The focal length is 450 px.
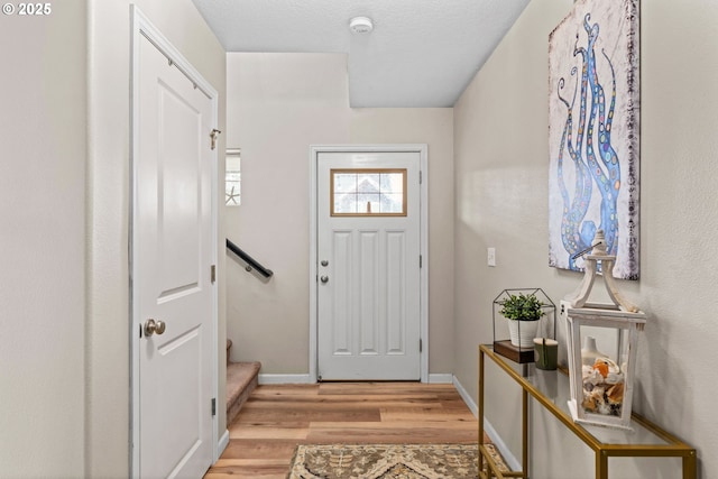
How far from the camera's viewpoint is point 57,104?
4.24ft

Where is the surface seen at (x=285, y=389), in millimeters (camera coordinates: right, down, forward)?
(-597, 1221, 3668)

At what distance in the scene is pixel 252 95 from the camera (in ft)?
12.6

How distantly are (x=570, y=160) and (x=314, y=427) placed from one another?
2.23 metres

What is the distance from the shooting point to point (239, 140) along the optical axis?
381 centimetres

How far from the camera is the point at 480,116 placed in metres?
2.99

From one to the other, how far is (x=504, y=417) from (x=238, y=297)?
2.30m

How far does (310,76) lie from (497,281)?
239cm

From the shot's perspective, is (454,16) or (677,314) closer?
(677,314)

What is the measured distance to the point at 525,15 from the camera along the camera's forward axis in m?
2.18

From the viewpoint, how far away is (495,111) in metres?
2.66

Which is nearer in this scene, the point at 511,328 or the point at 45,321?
the point at 45,321

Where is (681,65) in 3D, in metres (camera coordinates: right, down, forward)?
(0.81, -0.44, 1.14)

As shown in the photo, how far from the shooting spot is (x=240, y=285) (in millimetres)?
3818

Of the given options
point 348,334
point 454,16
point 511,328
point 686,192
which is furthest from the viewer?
point 348,334

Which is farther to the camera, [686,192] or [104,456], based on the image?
[104,456]

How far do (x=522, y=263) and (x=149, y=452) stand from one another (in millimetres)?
1807

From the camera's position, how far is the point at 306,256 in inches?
150

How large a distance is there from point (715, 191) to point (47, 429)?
1.83 m

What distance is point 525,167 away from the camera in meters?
2.19

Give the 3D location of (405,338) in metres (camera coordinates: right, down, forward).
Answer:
(0.40, 0.84, 3.85)

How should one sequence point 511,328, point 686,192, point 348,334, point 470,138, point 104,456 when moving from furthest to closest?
1. point 348,334
2. point 470,138
3. point 511,328
4. point 104,456
5. point 686,192

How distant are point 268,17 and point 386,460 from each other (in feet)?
7.91
